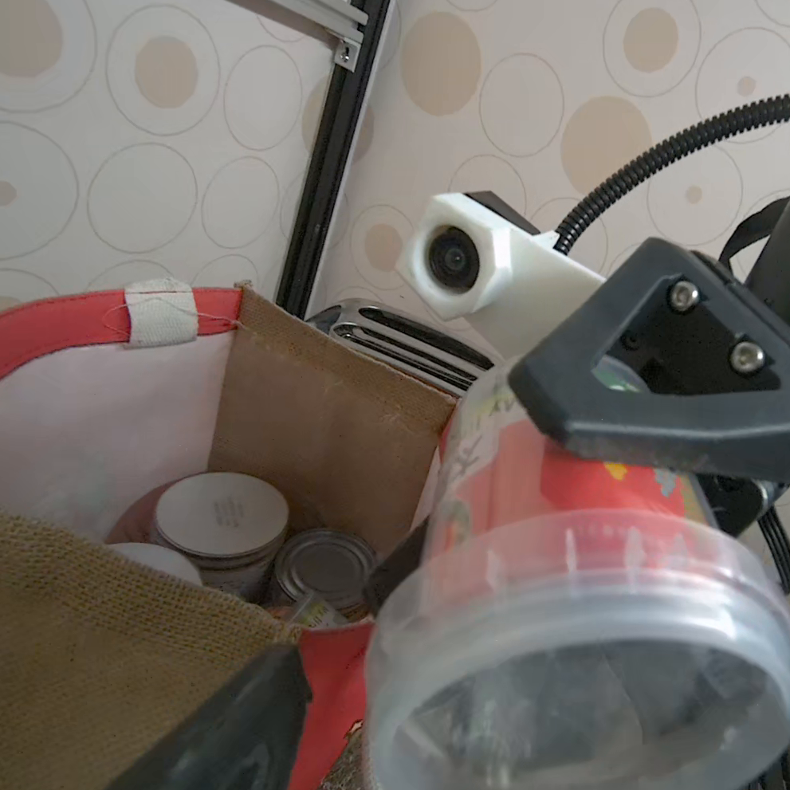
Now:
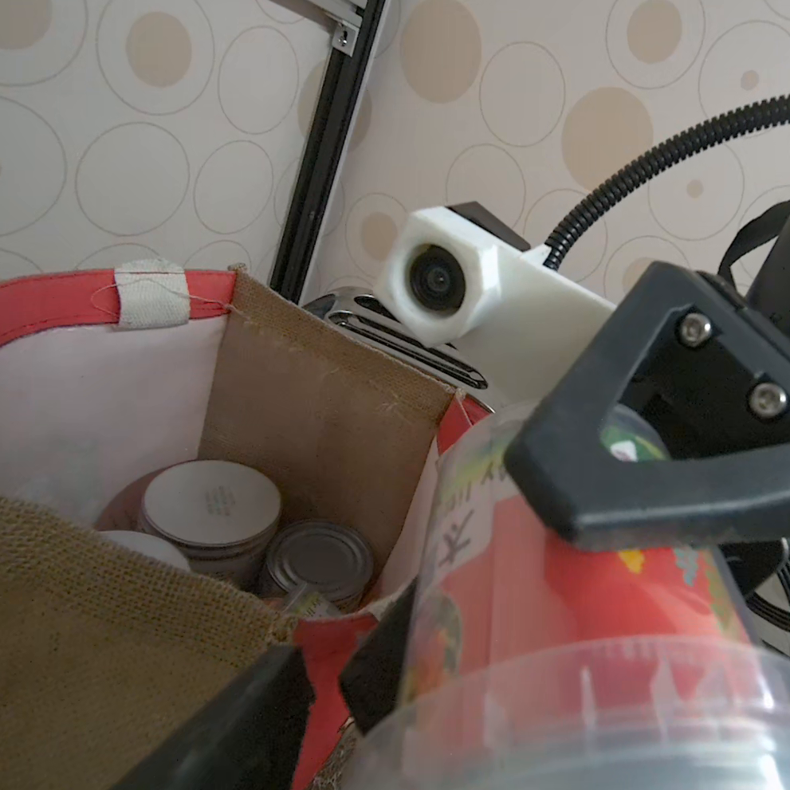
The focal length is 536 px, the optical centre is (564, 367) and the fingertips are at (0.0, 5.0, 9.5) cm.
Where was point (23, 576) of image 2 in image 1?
[41, 591]
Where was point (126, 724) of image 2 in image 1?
[139, 730]
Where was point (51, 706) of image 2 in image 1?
[68, 714]
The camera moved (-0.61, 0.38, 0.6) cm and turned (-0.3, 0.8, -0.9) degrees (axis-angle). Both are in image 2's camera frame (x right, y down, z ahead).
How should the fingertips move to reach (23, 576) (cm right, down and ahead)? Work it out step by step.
In image 1: (41, 591)
Lens distortion: small
Without the rotation = (41, 591) rotated by (0.3, -0.8, 0.9) degrees = (24, 582)
Disparity in y = 582 − 576 = 6 px, too small to triangulate
Estimated depth ≈ 17.1 cm
Right of the camera ≈ -17.4 cm
Down from the camera ≈ 6.3 cm
From the fingertips = (right, down, depth) − fingertips = (-17.4, 6.3, 17.1) − (0.0, 5.0, 9.5) = (-17.4, 1.3, 7.6) cm
Between the fingers? no
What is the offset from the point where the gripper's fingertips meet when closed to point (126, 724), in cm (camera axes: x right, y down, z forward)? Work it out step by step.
In image 1: (139, 730)
Lens distortion: small
Without the rotation = (139, 730) rotated by (0.3, -0.8, 0.9) degrees = (122, 723)
Disparity in x = 122 − 126 = -4 px, too small to triangulate
Estimated depth ≈ 18.2 cm
Right of the camera ≈ -15.0 cm
Down from the camera ≈ 11.4 cm
From the fingertips = (right, down, depth) − fingertips = (-15.0, 11.4, 18.2) − (0.0, 5.0, 9.5) = (-15.0, 6.4, 8.7) cm
Between the fingers? no
